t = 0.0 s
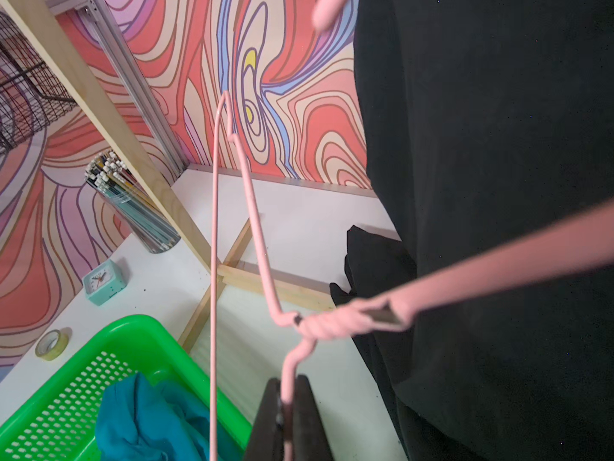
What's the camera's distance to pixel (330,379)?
Approx. 38.3 cm
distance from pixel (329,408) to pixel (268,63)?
Approx. 51.4 cm
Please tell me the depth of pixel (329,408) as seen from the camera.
Approx. 36.3 cm
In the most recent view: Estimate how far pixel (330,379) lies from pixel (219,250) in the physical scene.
Approx. 30.4 cm
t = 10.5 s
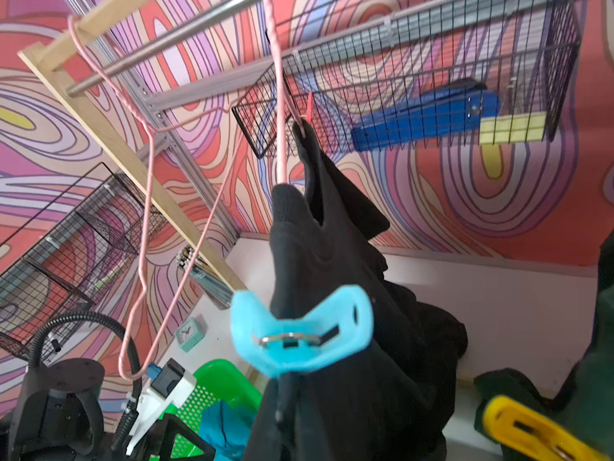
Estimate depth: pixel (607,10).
Approx. 34.1 cm
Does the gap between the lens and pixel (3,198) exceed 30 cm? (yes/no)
Yes
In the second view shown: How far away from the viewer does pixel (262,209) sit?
Approx. 87.3 cm
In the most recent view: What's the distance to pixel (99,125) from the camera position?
Approx. 33.0 cm
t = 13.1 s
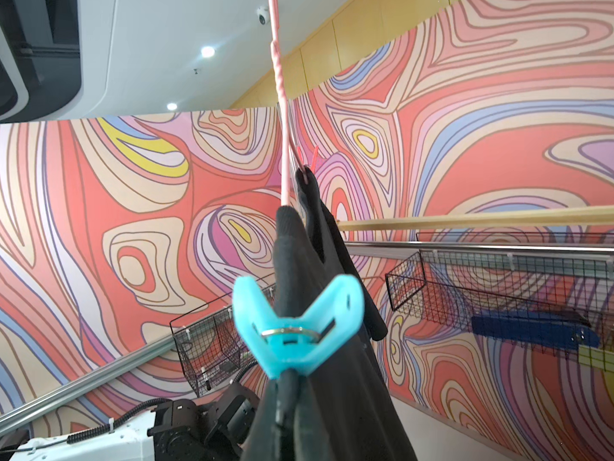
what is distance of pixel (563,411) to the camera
Approx. 63.4 cm
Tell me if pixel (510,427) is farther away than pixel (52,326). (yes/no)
Yes
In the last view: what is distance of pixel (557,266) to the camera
Approx. 53.6 cm
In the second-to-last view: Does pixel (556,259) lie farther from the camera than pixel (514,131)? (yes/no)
Yes
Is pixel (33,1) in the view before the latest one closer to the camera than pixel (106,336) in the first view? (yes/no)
No
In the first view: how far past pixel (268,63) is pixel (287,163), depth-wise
Approx. 14.7 cm
